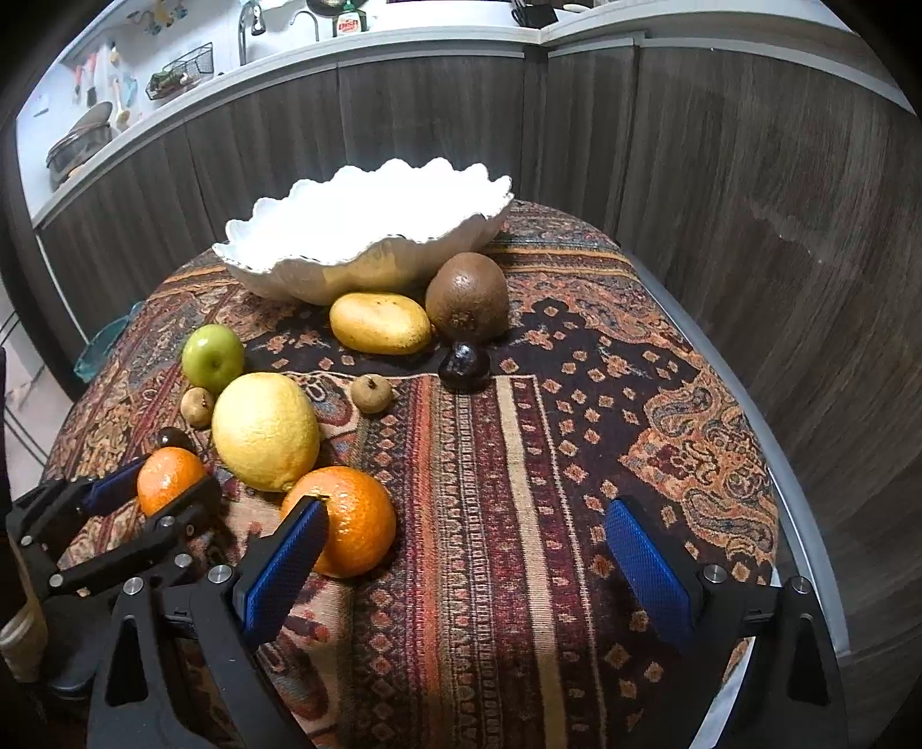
Q1. Would you mind estimating how wide the brown round fruit at x=369, y=391 is? Reply in plain English.
A1. The real-world width of the brown round fruit at x=369, y=391 is close to 2.2 cm.

Q2. Estimate depth: the brown round fruit at x=369, y=391. Reply in plain English.
A2. The brown round fruit at x=369, y=391 has a depth from the camera of 18.5 cm.

Q3. Compute the depth of the yellow mango in camera coordinates. Reply in plain English.
A3. The camera is separated from the yellow mango by 20.9 cm.

